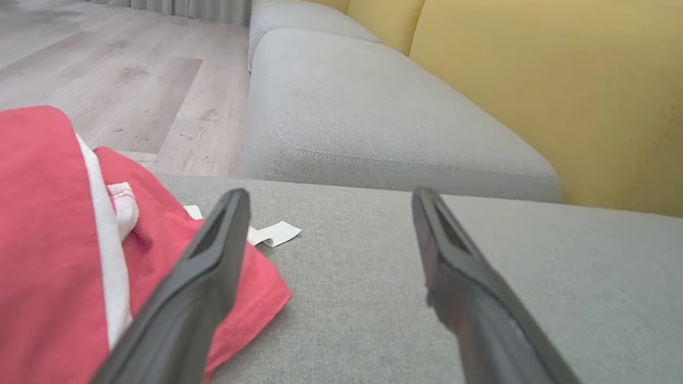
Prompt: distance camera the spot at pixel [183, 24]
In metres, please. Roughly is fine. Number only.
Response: 2.9

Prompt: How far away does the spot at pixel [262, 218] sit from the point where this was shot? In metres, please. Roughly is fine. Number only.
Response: 0.4

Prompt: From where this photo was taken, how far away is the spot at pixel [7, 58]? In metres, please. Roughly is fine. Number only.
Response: 1.6

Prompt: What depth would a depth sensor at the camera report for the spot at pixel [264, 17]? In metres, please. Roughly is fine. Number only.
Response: 1.9

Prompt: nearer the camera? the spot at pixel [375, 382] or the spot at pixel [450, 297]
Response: spot at pixel [450, 297]

